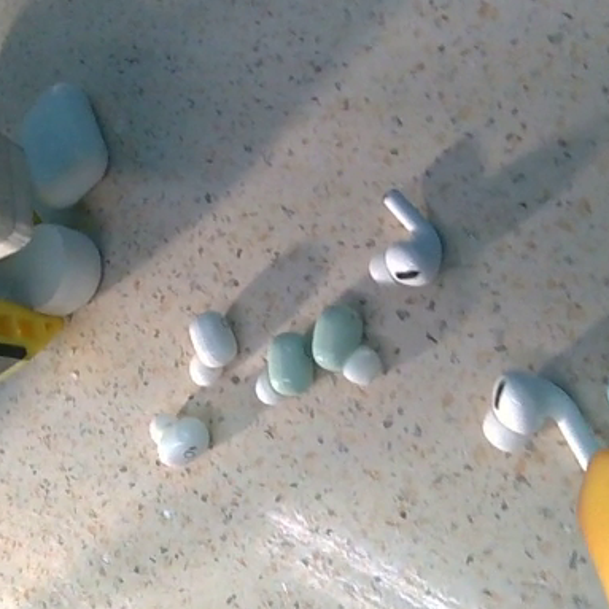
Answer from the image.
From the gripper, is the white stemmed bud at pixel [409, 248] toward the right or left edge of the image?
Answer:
Right
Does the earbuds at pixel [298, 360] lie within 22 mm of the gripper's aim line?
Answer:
Nope
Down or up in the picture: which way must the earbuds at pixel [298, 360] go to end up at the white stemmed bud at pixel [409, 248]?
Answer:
Up
